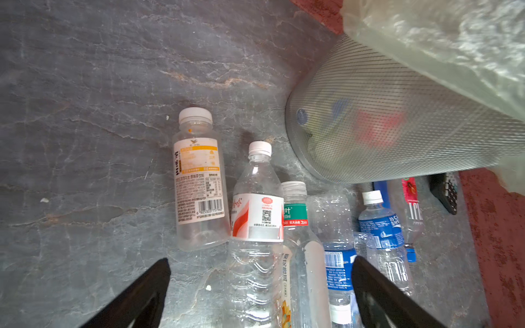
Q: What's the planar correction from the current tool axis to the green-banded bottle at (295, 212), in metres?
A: Right 0.047 metres, down 0.083 metres
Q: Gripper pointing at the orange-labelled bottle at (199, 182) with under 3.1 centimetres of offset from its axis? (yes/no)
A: No
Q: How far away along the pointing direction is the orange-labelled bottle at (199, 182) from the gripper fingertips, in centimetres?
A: 10.2 centimetres
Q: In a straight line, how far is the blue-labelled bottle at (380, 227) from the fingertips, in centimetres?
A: 30.4 centimetres
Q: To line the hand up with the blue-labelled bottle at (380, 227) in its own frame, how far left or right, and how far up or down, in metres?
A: Right 0.204 metres, down 0.146 metres
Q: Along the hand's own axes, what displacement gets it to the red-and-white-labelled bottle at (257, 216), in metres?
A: Left 0.004 metres, down 0.057 metres, forward 0.099 metres
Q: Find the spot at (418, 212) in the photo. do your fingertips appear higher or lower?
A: Lower
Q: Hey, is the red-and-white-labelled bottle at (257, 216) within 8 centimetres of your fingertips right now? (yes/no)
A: No
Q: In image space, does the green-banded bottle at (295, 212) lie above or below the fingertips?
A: Above
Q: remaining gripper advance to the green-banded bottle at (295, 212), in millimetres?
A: 133 millimetres
